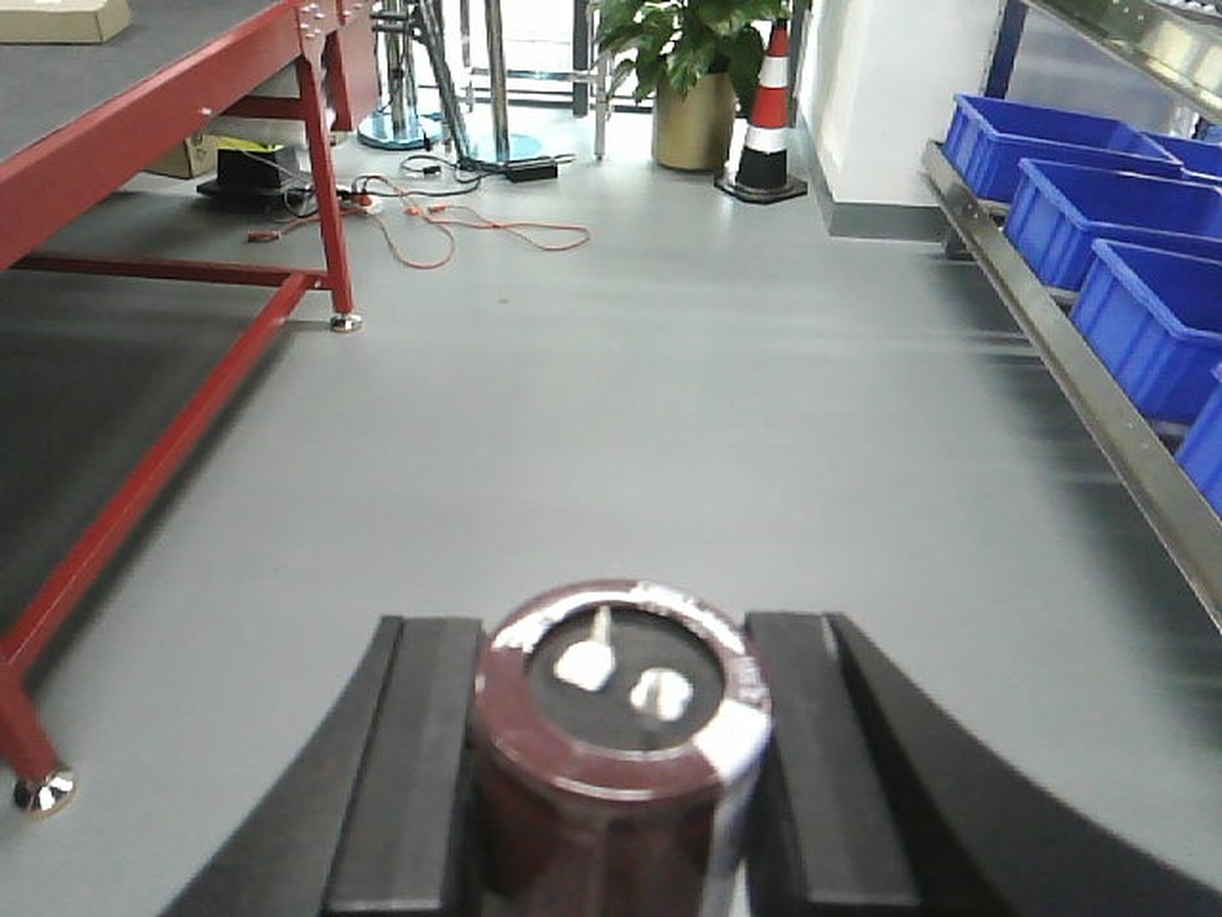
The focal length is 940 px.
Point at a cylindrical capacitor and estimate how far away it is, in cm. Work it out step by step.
Location: (625, 715)
Edge pixels: (478, 748), (762, 748)
Size in pixels = 762 − 478 = 284 px
Actual size ≈ 2.8 cm
Distance = focal length × actual size / size in pixels = 940 × 2.8 / 284 = 9.3 cm
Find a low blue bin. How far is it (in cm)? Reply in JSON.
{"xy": [1148, 314], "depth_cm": 150.8}
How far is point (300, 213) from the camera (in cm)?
289.1
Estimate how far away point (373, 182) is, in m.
3.150
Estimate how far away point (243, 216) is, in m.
2.856
